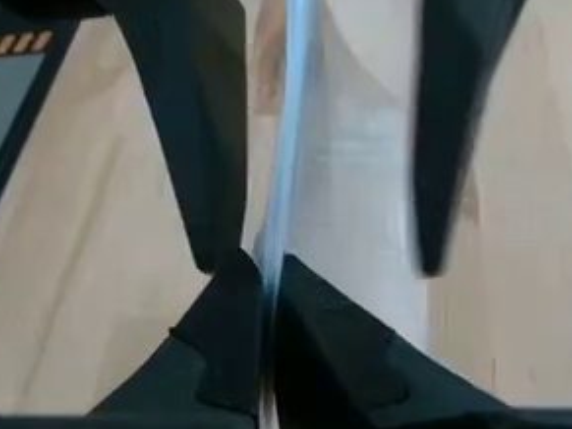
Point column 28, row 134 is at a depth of 43.7 centimetres.
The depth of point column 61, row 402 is 31.3 centimetres.
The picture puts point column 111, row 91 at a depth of 44.8 centimetres.
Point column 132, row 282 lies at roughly 34.7 centimetres from the camera.
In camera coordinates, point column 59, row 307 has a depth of 34.6 centimetres.
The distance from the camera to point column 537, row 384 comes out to 28.1 centimetres.
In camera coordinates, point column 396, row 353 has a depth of 7.3 centimetres.
